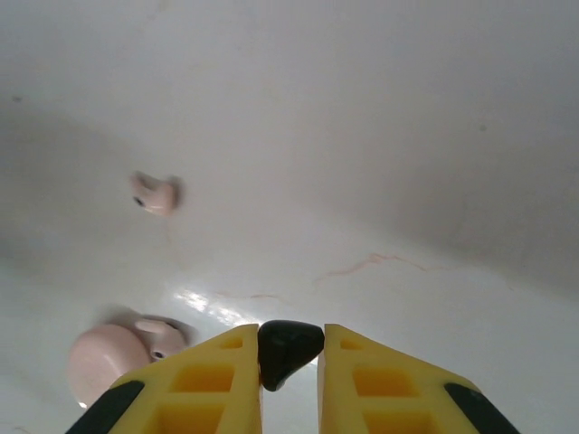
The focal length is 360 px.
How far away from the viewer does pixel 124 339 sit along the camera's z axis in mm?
188

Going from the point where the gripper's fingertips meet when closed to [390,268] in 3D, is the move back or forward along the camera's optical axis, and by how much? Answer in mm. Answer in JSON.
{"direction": "forward", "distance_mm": 58}

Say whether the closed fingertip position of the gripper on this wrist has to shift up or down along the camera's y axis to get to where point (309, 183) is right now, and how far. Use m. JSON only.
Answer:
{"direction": "up", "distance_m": 0.048}

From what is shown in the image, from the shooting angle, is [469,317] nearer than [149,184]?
Yes

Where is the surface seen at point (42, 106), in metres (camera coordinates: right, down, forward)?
(-0.147, -0.066, 0.211)

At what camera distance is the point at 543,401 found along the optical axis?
0.137m

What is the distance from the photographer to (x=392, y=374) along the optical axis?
0.070m

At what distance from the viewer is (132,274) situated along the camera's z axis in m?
0.197

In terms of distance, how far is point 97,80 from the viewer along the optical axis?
7.71 inches

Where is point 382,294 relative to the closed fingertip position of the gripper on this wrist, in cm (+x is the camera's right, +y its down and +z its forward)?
(4.0, 0.0, 6.0)

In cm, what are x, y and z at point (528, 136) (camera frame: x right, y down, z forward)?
(9.1, -3.0, 13.2)

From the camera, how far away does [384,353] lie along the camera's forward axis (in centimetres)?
7.4

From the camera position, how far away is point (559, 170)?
0.426 ft

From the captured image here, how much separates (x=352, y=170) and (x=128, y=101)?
12.7 centimetres

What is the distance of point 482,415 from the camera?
0.054m

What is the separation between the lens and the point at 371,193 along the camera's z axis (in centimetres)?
15.2

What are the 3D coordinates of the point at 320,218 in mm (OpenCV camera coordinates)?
(15, 1, 160)

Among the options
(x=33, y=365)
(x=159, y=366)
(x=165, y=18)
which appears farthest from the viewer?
(x=33, y=365)

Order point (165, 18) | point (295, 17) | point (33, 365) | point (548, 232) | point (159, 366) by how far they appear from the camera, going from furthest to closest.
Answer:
point (33, 365) > point (165, 18) > point (295, 17) > point (548, 232) > point (159, 366)

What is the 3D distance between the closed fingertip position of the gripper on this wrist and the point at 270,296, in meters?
0.078

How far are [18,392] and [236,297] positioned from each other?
184mm

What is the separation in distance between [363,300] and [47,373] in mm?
210

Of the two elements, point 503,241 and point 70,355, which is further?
point 70,355

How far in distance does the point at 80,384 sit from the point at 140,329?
0.043 metres

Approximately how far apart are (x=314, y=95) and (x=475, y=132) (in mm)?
68

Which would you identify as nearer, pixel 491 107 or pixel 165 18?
pixel 491 107

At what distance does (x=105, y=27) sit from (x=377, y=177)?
6.59 inches
